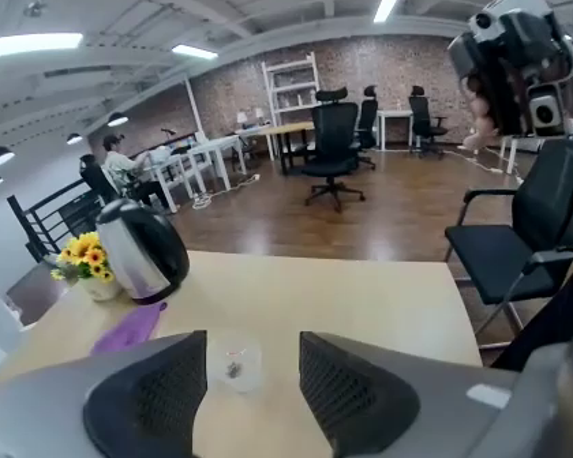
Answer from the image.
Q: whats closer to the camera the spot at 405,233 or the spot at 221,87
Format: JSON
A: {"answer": "spot at 405,233"}
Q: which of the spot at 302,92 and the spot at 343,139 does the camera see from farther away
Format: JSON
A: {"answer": "spot at 302,92"}
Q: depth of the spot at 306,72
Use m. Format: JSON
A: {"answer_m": 3.72}
